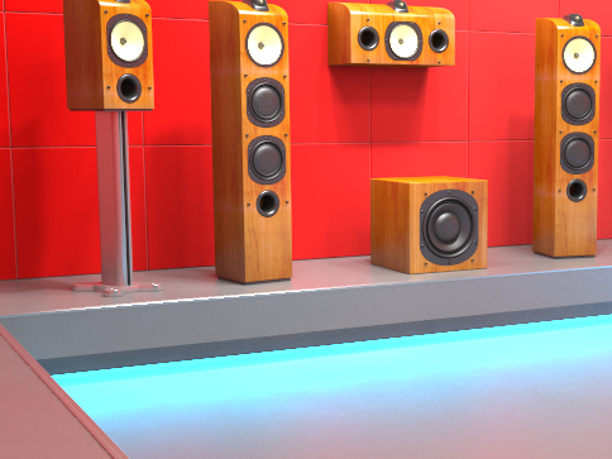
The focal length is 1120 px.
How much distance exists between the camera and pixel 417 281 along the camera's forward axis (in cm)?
419

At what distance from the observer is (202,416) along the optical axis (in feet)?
10.9

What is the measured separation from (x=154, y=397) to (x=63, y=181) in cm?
123

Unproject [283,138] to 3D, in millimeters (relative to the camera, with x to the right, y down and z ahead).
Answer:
(-79, -337, 4209)

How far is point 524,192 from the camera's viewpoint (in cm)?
528

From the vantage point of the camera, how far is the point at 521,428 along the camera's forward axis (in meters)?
3.09

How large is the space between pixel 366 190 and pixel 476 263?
0.70 metres

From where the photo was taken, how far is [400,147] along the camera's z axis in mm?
5004

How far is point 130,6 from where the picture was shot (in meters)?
3.95

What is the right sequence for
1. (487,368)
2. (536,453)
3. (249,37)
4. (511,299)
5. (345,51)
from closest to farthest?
1. (536,453)
2. (487,368)
3. (249,37)
4. (511,299)
5. (345,51)

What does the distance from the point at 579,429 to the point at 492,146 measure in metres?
2.33

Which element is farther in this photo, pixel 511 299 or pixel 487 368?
pixel 511 299

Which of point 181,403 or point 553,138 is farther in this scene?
point 553,138

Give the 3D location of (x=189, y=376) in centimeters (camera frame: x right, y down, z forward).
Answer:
(-39, 50, 383)

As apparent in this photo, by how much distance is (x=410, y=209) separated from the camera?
4.36m

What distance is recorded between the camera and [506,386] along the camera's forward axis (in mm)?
3576

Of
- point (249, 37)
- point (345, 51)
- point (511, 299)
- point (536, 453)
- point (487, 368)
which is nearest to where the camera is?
point (536, 453)

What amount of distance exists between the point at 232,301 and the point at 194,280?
45 centimetres

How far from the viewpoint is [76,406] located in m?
2.47

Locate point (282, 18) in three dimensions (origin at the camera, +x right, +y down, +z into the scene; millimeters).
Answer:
(-82, -772, 4166)

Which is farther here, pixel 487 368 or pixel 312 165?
pixel 312 165

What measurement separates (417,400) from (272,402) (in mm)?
446

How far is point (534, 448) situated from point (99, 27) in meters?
2.05
